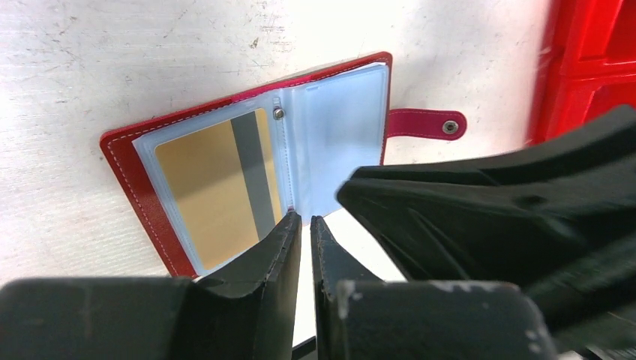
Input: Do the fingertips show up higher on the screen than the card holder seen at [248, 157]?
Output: no
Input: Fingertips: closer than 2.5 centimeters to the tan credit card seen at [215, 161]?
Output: no
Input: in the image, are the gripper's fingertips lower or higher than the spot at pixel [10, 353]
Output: higher
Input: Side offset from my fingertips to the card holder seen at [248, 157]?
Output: left by 3.1 centimeters
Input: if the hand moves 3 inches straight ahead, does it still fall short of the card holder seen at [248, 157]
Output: no
